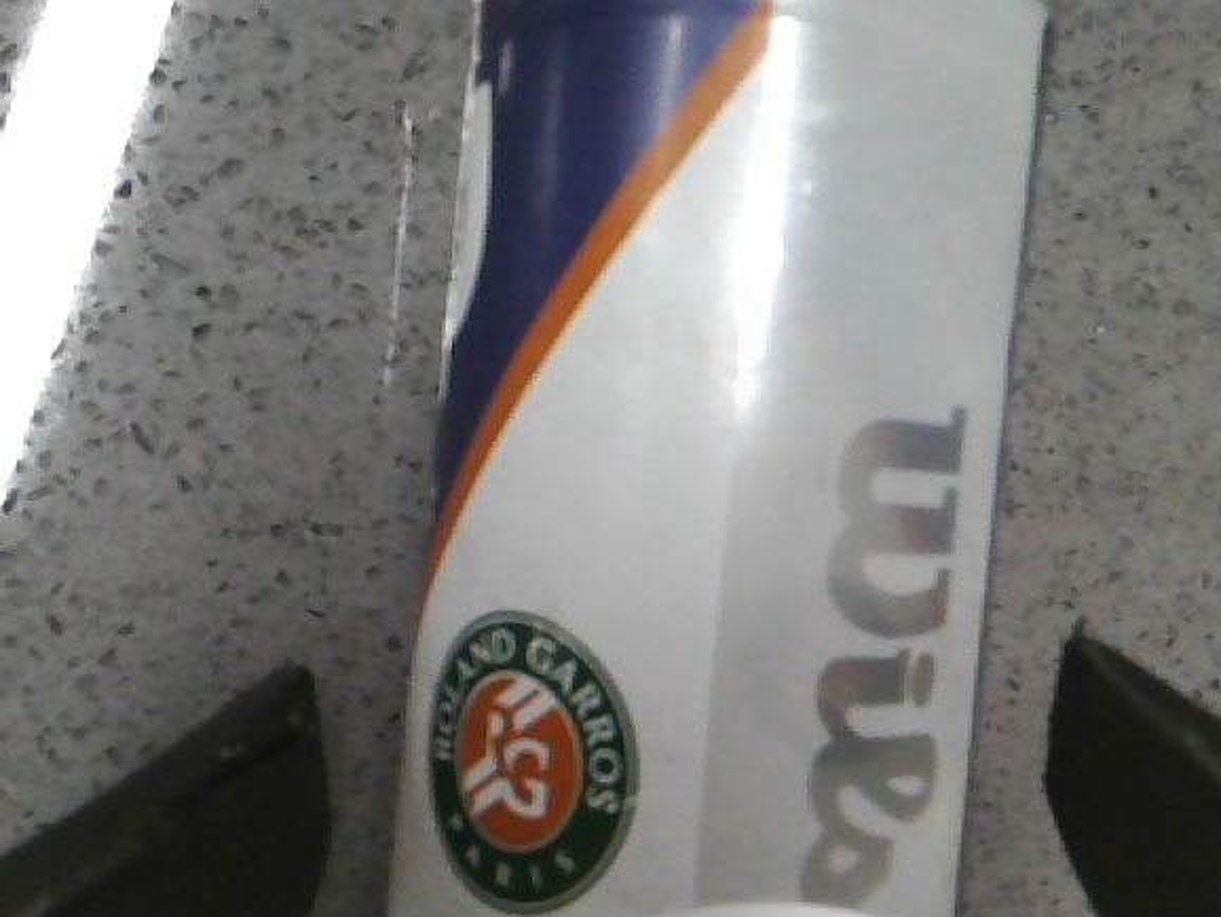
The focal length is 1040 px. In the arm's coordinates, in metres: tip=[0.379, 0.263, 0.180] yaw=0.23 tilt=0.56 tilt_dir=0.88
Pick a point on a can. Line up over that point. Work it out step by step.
Can: pixel (740, 227)
Going straight down, the gripper lands at: (696, 732)
Gap right in the picture ≈ -0.003 m
Gap up in the picture ≈ 0.053 m
Picture right, in the arm's axes = (cos(yaw), sin(yaw)) = (cos(0.23), sin(0.23)) = (0.974, 0.228)
Picture up, in the arm's axes = (-sin(yaw), cos(yaw)) = (-0.228, 0.974)
Move = gap right × picture right + gap up × picture up = -0.003 × (0.974, 0.228) + 0.053 × (-0.228, 0.974) = (-0.015, 0.051) m
New position = tip + move = (0.379, 0.263) + (-0.015, 0.051) = (0.364, 0.314) m
Length of the move = √((-0.015)² + 0.051²) = 0.053 m
Already lined up (within 0.02 m)? 0.053 ≥ 0.02, so no
